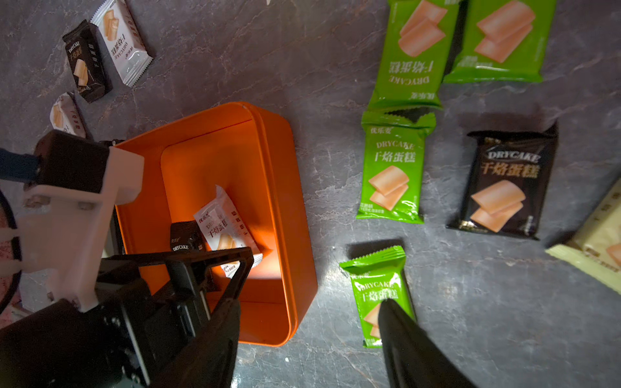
<question>Determine how far the end effector tips are from the glossy green cookie packet located at 421,20.
A: 128 millimetres B: 187 millimetres C: 87 millimetres</question>
<answer>B</answer>
<question>What's the approach distance from the fingertips to the black packet located at 514,158?
A: 71 millimetres B: 37 millimetres C: 139 millimetres</question>
<answer>A</answer>
<question>What is the distance that the fingertips are from the cream packet located at 225,231?
A: 331 millimetres B: 164 millimetres</question>
<answer>B</answer>
<question>gripper has to go right for the black packet located at 514,158?
A: Yes B: No</question>
<answer>A</answer>
